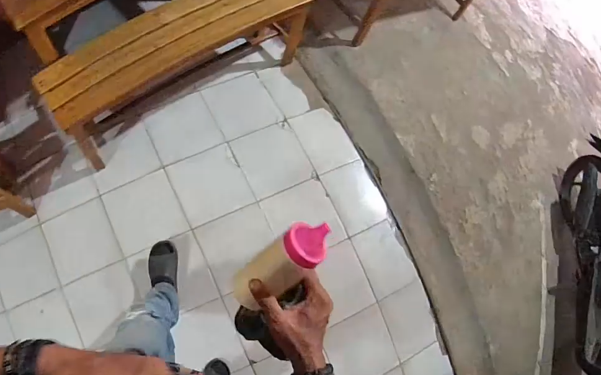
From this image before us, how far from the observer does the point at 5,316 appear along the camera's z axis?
1187 mm

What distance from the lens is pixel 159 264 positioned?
133.4cm

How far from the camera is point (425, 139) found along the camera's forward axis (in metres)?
1.893

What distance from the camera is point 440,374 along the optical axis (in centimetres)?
147.3

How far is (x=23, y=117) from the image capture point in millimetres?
1510

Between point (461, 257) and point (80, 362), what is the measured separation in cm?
182.4

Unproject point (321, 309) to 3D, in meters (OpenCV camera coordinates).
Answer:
(0.032, 0.162, 0.501)

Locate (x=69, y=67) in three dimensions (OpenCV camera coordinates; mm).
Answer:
(-734, -446, 1075)

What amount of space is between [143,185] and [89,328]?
0.637 m

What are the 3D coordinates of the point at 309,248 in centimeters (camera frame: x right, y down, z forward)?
(1.2, 7.2, 45.8)

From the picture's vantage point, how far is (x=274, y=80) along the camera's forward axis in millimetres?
1793

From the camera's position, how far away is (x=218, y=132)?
1601mm

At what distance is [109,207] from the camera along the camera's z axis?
140.5cm

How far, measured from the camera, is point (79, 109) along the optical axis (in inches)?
44.09
